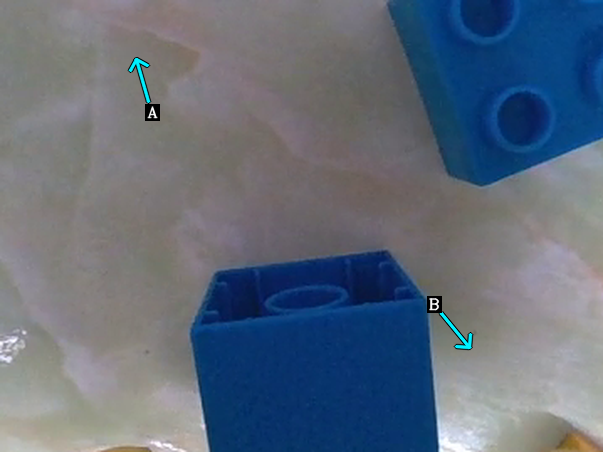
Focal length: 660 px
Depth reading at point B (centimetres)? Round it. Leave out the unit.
12
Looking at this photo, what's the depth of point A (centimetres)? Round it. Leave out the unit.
11
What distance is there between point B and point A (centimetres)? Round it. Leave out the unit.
8
